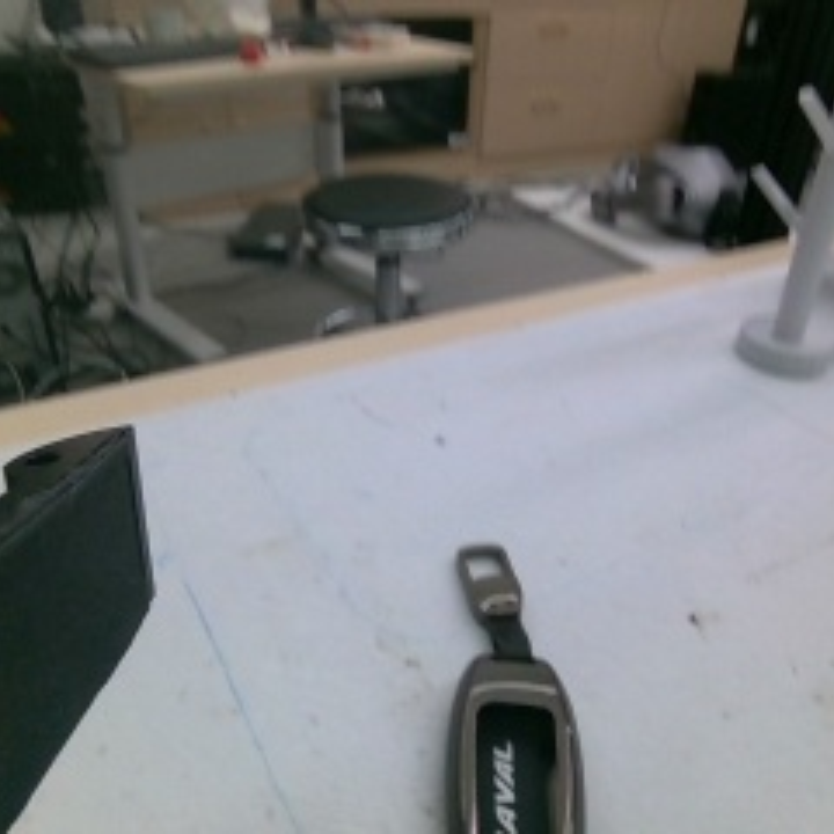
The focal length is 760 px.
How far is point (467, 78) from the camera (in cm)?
286.0
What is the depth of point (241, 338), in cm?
185.5
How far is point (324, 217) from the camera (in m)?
1.30
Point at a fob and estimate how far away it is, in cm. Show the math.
Pixel: (516, 773)
Endpoints: (460, 689), (564, 689)
Apparent size = 564 - 460 = 104 px
Actual size ≈ 3.4 cm
Depth = focal length × actual size / apparent size = 760 × 3.4 / 104 = 24.8 cm
